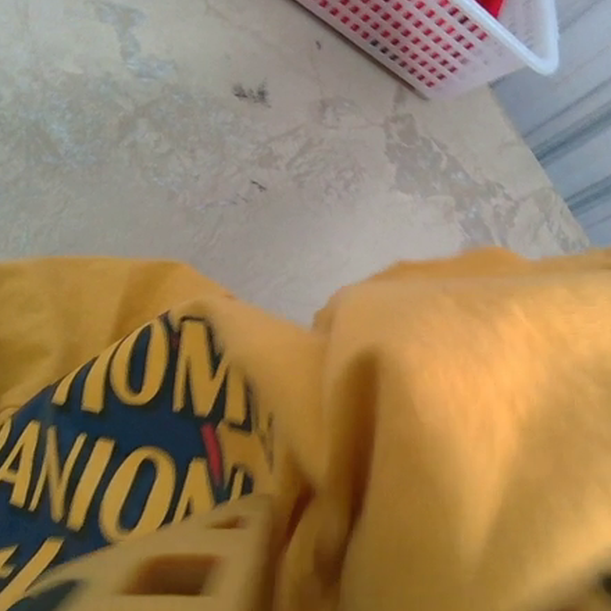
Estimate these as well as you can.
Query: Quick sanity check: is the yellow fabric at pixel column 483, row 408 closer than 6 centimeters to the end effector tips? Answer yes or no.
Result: Yes.
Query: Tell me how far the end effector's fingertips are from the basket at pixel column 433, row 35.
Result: 42.1 centimeters.
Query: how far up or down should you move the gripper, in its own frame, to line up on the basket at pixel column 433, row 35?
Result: Up by 8.4 centimeters.
